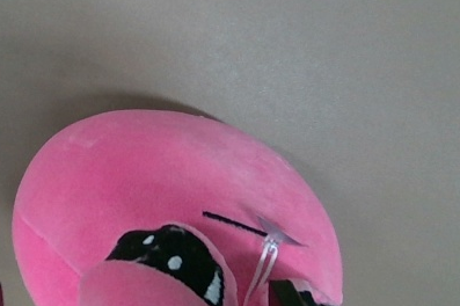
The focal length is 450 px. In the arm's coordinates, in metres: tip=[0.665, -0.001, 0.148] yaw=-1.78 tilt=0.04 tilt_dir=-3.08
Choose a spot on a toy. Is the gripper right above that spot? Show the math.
Toy: pixel (159, 217)
Going straight down, the gripper lands at: (136, 289)
Error right in the image: about 0.008 m
Error up in the image: about 0.018 m
Image right, in the arm's axes = (cos(yaw), sin(yaw)) = (cos(-1.78), sin(-1.78)) = (-0.208, -0.978)
Image up, in the arm's axes = (-sin(yaw), cos(yaw)) = (0.978, -0.208)
Move = error right * image right + error up * image up = 0.008 * (-0.208, -0.978) + 0.018 * (0.978, -0.208) = (0.016, -0.012) m
Goal = tip + move = (0.665, -0.001) + (0.016, -0.012) = (0.681, -0.013) m
Distance to move = sqrt(0.016^2 + (-0.012)^2) = 0.02000 m
Lined up (within 0.02 m)? 0.02000 >= 0.02, so no
